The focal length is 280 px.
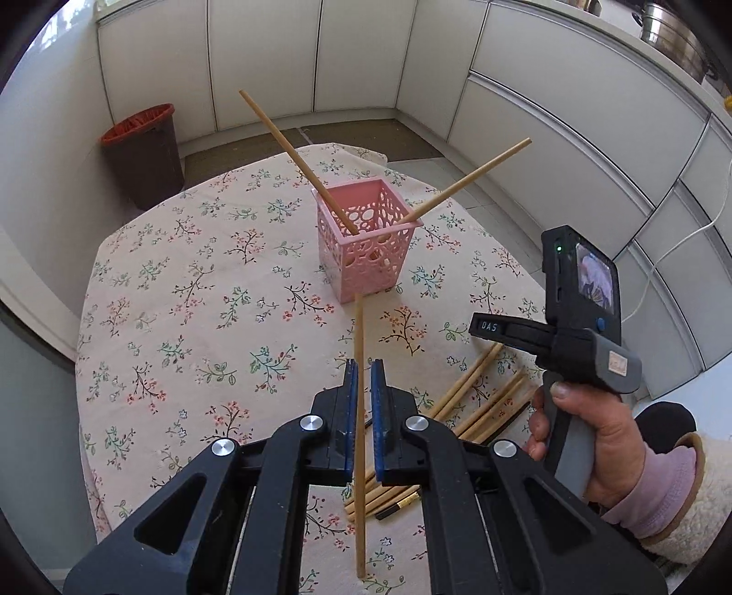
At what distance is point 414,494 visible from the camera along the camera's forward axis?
0.20 meters

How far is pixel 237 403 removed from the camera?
0.23 metres

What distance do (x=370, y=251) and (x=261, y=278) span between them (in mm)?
139

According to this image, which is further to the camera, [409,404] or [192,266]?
[192,266]

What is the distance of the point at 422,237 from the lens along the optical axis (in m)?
0.37

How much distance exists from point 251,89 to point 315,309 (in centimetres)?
99.6

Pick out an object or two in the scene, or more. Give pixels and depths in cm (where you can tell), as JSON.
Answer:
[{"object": "single bamboo chopstick", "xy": [359, 348]}, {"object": "dark waste bin", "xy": [147, 156], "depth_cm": 55.1}, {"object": "pink perforated basket", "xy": [366, 243], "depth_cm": 23.1}, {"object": "floral tablecloth", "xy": [206, 321], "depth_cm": 26.7}]

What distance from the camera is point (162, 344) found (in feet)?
0.80

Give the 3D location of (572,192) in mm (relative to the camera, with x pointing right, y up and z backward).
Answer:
(570, 295, -587)

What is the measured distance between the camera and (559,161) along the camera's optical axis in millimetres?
580

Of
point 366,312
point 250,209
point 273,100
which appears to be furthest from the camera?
point 273,100

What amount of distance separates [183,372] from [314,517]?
0.18 meters

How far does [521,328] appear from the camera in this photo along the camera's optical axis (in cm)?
17.1

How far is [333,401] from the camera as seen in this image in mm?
88

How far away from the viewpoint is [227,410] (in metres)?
0.22

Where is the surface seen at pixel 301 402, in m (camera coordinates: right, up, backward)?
(-0.058, -0.093, -0.238)

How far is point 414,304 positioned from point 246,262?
20.2cm

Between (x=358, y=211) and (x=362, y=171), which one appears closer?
(x=358, y=211)
